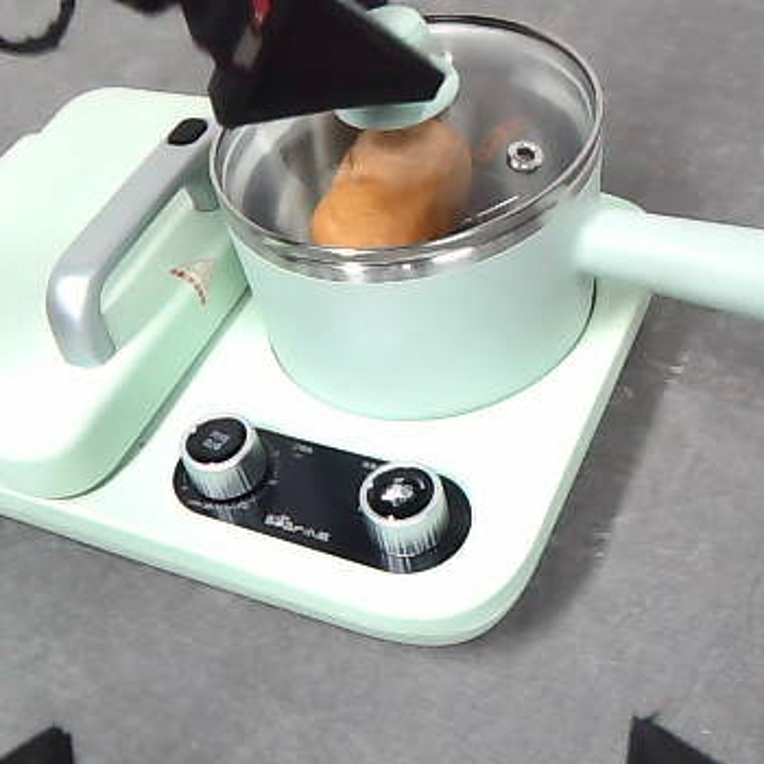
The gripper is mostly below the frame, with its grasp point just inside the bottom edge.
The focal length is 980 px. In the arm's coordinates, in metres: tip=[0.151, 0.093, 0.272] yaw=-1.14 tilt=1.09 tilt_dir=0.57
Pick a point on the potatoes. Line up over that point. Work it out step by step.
Potatoes: pixel (391, 184)
Going straight down, the gripper lands: below the image
Gap right in the image ≈ -0.010 m
Gap up in the image ≈ 0.294 m
Image right, in the arm's axes = (cos(yaw), sin(yaw)) = (cos(-1.14), sin(-1.14)) = (0.418, -0.909)
Image up, in the arm's axes = (-sin(yaw), cos(yaw)) = (0.909, 0.418)
Move = gap right * image right + gap up * image up = -0.010 * (0.418, -0.909) + 0.294 * (0.909, 0.418) = (0.263, 0.132) m
Goal = tip + move = (0.151, 0.093) + (0.263, 0.132) = (0.414, 0.225) m
Length of the move = sqrt(0.263^2 + 0.132^2) = 0.294 m
Lined up before moving (within 0.02 m)? 0.294 >= 0.02, so no
